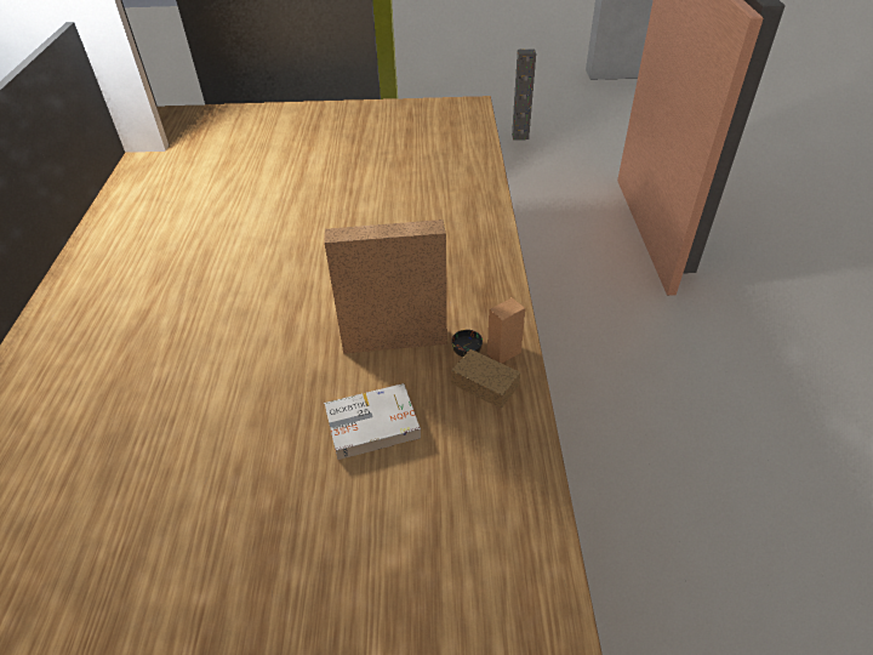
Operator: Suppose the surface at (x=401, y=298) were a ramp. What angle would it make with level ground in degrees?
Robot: 90°
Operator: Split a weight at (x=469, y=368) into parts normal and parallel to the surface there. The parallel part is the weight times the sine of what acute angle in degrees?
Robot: 0°
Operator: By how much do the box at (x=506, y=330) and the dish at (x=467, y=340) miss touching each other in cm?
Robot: 1 centimetre
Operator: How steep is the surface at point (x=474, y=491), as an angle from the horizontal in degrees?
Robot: 0°
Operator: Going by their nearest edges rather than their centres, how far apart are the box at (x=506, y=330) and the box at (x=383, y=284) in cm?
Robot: 8 centimetres
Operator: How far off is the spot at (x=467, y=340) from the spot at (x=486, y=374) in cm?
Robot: 12 centimetres
